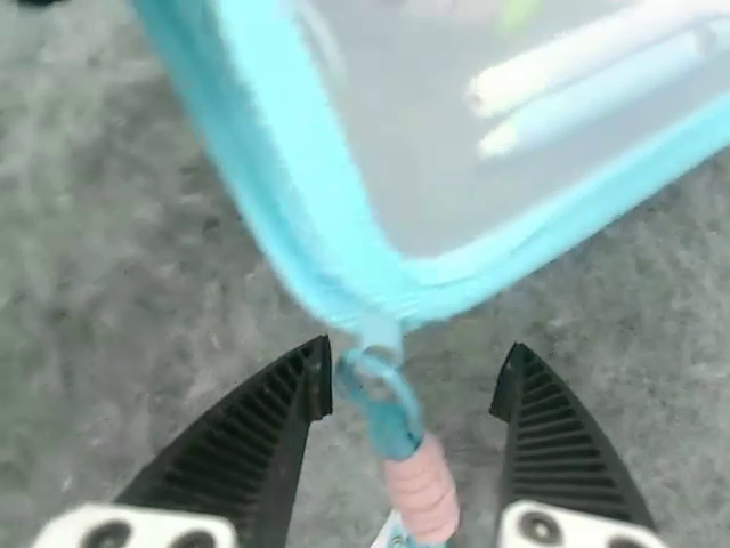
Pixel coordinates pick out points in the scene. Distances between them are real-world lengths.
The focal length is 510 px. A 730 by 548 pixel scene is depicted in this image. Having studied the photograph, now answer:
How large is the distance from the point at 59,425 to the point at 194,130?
10.2 centimetres

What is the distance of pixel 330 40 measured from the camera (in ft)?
0.54

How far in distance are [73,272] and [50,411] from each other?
44 millimetres

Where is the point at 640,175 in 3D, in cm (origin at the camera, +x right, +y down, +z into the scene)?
(9.3, -3.5, 18.1)

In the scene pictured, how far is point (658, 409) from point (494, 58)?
134 millimetres

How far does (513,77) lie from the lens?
6.79 inches

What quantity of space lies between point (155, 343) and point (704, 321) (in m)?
0.19

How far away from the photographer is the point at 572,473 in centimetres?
8.9

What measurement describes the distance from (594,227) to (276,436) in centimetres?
13.3

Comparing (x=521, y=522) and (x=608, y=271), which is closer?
(x=521, y=522)

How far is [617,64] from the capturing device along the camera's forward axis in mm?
182

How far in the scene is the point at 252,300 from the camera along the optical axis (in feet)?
0.55

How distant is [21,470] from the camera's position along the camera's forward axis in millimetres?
160

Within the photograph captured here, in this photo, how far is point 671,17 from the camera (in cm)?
18.5

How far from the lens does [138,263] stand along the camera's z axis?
0.16 metres

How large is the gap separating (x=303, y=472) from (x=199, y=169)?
10.4 cm

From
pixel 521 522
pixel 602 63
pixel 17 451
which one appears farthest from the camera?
pixel 602 63

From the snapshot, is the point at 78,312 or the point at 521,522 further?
the point at 78,312

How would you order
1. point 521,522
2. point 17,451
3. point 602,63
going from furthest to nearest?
1. point 602,63
2. point 17,451
3. point 521,522

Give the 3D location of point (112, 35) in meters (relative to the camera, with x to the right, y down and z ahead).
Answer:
(-0.083, -0.075, 0.163)

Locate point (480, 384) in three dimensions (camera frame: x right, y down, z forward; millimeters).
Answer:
(36, 37, 175)

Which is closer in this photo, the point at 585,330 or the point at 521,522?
the point at 521,522

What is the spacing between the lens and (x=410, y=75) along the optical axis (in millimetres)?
170
